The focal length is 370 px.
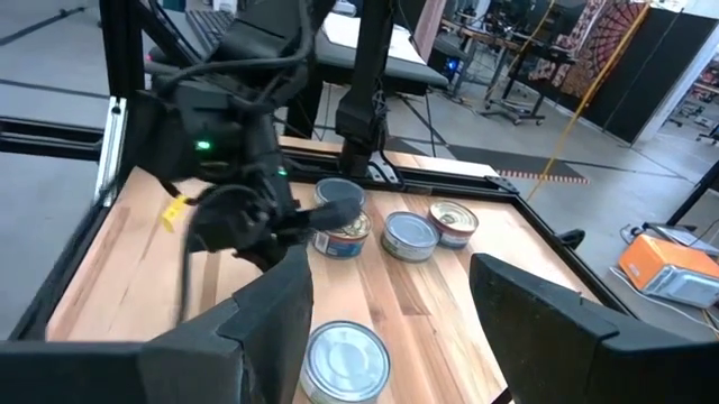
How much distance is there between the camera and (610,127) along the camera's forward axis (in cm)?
558.6

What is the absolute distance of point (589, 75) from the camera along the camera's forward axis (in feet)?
18.593

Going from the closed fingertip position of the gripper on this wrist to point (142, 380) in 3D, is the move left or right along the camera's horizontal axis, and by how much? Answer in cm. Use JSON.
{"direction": "left", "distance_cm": 3.3}

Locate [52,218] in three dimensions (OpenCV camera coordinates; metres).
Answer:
(-1.337, 0.064, 1.540)

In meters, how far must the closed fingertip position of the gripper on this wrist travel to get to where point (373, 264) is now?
0.417

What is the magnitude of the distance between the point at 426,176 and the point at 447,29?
5.070 m

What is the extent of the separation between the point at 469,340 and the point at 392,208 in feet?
0.894

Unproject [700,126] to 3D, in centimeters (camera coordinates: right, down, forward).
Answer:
(496.4, -114.1, 534.3)

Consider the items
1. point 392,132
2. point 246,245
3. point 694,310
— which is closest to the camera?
point 246,245

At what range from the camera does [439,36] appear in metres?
5.171

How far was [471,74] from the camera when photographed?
5420 millimetres

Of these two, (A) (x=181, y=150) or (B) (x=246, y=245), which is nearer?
(A) (x=181, y=150)

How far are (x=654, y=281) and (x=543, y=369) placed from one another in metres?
2.751

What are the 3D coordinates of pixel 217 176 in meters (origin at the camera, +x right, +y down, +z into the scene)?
(-0.123, -0.022, 0.303)

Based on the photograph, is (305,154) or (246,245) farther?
(305,154)

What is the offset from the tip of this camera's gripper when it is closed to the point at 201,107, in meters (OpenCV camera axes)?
(-0.134, -0.091, 0.166)

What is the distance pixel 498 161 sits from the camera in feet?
11.418

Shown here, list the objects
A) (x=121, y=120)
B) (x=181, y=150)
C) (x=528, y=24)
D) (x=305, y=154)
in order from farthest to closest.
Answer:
(x=528, y=24)
(x=305, y=154)
(x=121, y=120)
(x=181, y=150)

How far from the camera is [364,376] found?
0.337 meters

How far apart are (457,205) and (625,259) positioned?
2411 mm

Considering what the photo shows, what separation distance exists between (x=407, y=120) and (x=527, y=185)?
135.5cm

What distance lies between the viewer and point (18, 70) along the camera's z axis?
2499mm

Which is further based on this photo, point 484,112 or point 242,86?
point 484,112

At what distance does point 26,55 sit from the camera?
8.890 feet

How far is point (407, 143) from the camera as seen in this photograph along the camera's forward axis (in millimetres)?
3298

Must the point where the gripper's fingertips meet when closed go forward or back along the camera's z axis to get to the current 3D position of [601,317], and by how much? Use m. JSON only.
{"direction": "back", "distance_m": 0.043}

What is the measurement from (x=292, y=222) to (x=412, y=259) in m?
0.246
